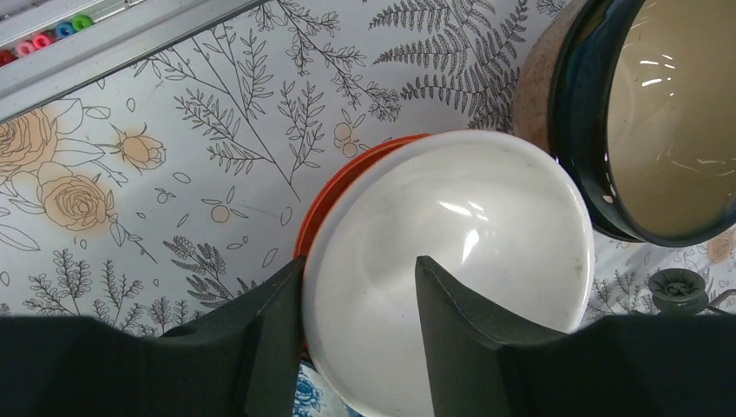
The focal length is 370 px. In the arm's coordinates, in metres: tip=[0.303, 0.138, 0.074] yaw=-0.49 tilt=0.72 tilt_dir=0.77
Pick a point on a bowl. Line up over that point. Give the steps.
Bowl: pixel (469, 200)
Going straight down, the gripper lands at: (364, 259)
Gap right in the picture ~ 0.043 m
Gap up in the picture ~ 0.022 m
Picture right, in the arm's axes = (cos(yaw), sin(yaw)) = (cos(-0.49), sin(-0.49)) = (0.882, -0.471)
Picture up, in the arm's axes = (-sin(yaw), cos(yaw)) = (0.471, 0.882)
Move = gap right * picture right + gap up * picture up = 0.043 * (0.882, -0.471) + 0.022 * (0.471, 0.882) = (0.048, -0.001) m
Target = tip + move = (0.303, 0.138) + (0.048, -0.001) = (0.351, 0.137) m
Distance to move = sqrt(0.048**2 + (-0.001)**2) = 0.048 m
Lined up to begin with (within 0.02 m)? 0.048 >= 0.02, so no
